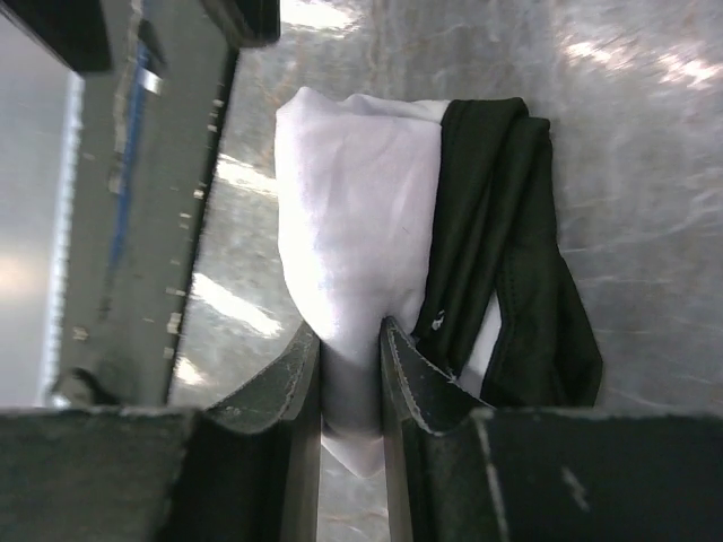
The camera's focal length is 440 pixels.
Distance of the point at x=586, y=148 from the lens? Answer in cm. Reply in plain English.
Along the camera's viewing axis, the point at x=586, y=148 is 12.6 cm out.

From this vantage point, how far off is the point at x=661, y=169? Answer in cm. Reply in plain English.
The distance from the camera to the point at x=661, y=169 is 11.7 cm.

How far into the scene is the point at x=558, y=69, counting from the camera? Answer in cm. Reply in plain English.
The point at x=558, y=69 lies at roughly 12.8 cm from the camera.

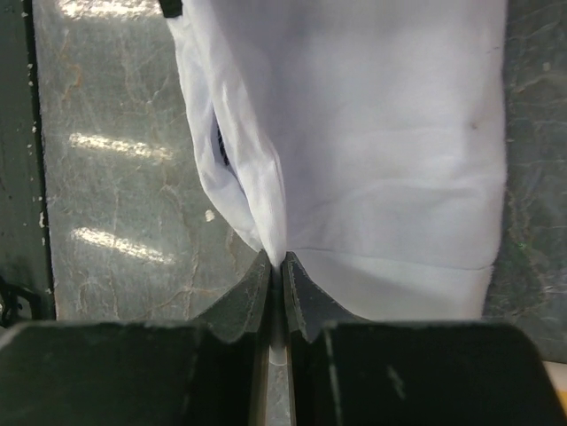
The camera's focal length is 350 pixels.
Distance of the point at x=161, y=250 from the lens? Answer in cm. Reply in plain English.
Along the camera's viewing axis, the point at x=161, y=250 is 23.5 cm out.

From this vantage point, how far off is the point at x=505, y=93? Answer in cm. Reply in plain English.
The distance from the camera to the point at x=505, y=93 is 14.2 cm.

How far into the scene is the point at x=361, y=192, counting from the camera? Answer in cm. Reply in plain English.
The point at x=361, y=192 lies at roughly 17.1 cm from the camera.

